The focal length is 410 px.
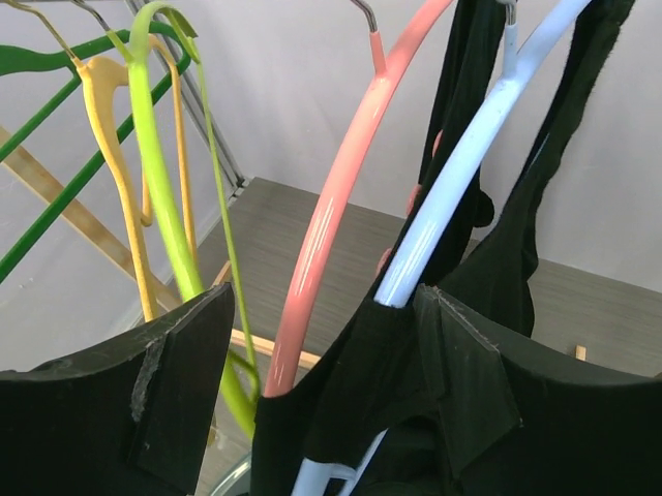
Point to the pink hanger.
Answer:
[333,207]

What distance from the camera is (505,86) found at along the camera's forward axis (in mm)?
154

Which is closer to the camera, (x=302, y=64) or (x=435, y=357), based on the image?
(x=435, y=357)

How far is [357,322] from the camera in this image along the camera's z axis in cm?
14.1

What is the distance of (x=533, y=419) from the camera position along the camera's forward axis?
0.219ft

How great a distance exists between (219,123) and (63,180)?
0.322 m

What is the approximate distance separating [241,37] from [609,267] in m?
0.673

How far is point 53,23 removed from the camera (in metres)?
0.553

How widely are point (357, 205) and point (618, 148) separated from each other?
0.454 meters

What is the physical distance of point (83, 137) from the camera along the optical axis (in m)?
0.639

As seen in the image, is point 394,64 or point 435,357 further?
point 394,64

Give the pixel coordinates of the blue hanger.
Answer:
(460, 155)

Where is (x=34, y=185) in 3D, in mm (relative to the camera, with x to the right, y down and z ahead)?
(-308, -64, 414)

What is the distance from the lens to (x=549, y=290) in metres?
0.641

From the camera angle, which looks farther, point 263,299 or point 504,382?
point 263,299

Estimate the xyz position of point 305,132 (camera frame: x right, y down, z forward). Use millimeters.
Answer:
(-48, -207, 729)

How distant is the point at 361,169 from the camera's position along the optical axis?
2.400 ft

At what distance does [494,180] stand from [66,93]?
539mm

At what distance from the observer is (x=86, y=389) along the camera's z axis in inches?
2.47
